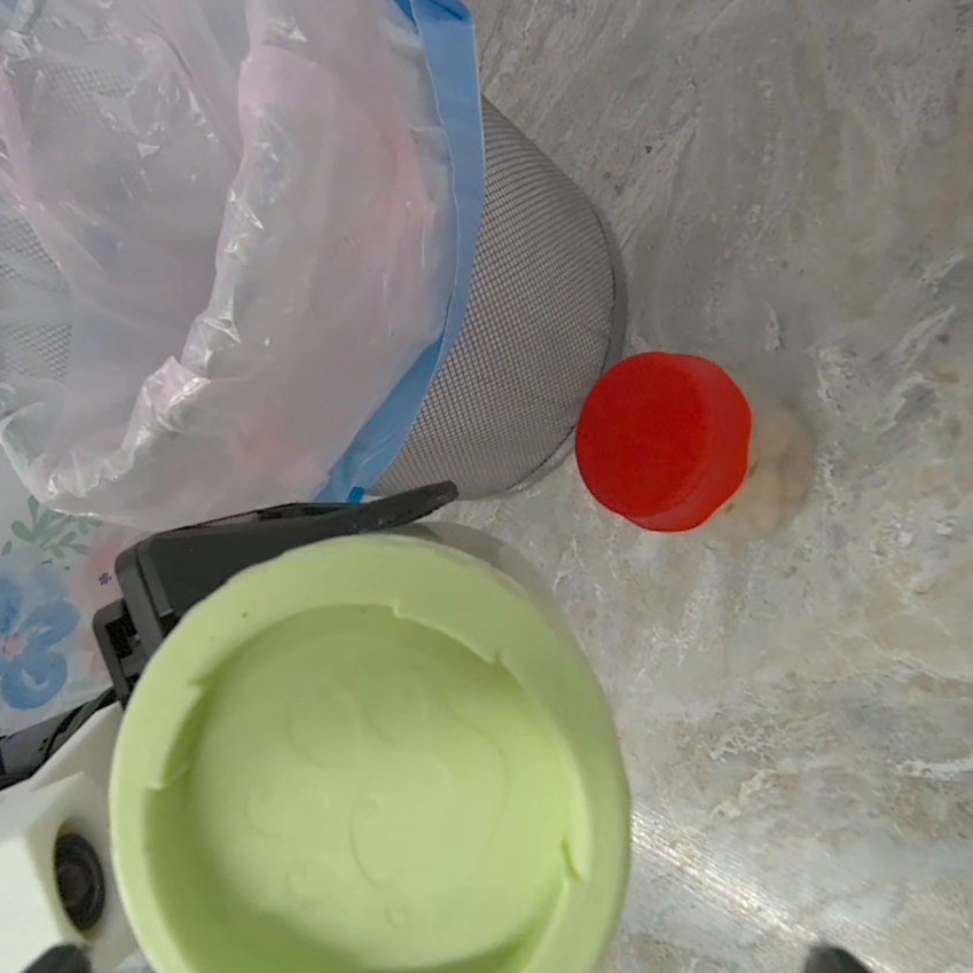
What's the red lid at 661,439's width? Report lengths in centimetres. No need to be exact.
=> Approx. 7 centimetres
